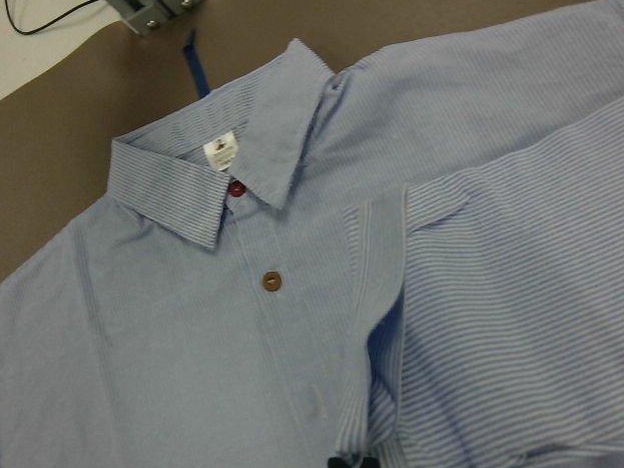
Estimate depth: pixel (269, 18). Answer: 0.348 meters
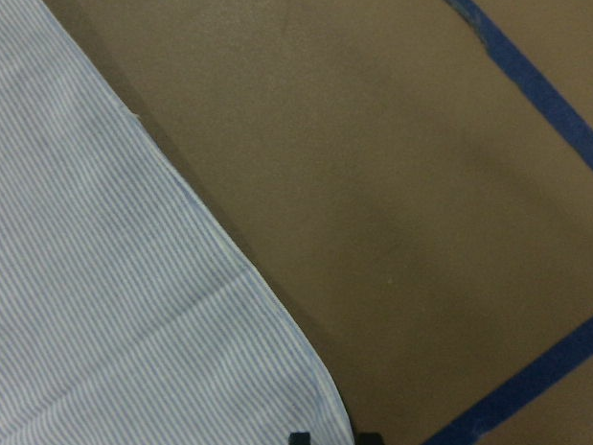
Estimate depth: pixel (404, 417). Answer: 0.158 meters
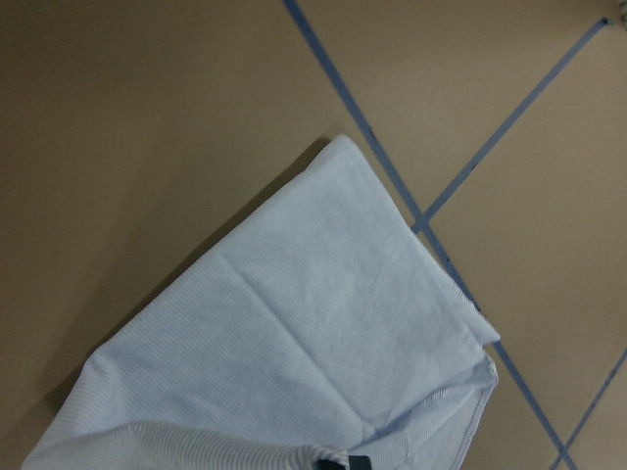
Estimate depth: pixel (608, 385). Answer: 0.495 meters
